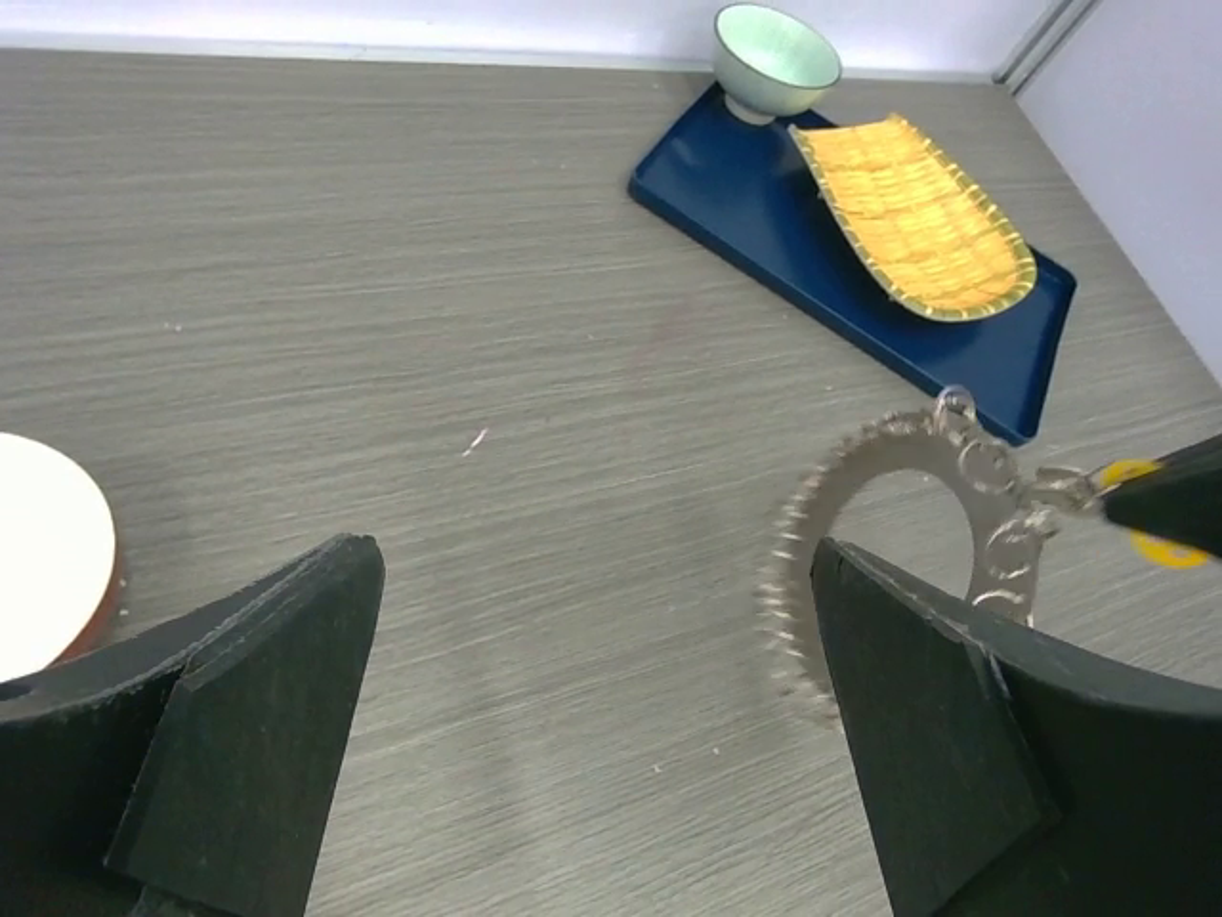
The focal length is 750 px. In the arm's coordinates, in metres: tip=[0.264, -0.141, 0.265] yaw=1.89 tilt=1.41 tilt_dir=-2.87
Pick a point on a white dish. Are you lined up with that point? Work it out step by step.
White dish: at (39, 554)
Going straight down, the gripper lands at: (460, 754)
Gap right in the image ≈ -0.179 m
Gap up in the image ≈ 0.059 m
Image right, in the arm's axes = (cos(yaw), sin(yaw)) = (cos(1.89), sin(1.89)) = (-0.314, 0.949)
Image up, in the arm's axes = (-sin(yaw), cos(yaw)) = (-0.949, -0.314)
Move = gap right * image right + gap up * image up = -0.179 * (-0.314, 0.949) + 0.059 * (-0.949, -0.314) = (0.000, -0.188) m
New position = tip + move = (0.264, -0.141) + (0.000, -0.188) = (0.264, -0.329) m
Length of the move = sqrt(0.000^2 + (-0.188)^2) = 0.188 m
Lined up (within 0.02 m)? 0.188 >= 0.02, so no
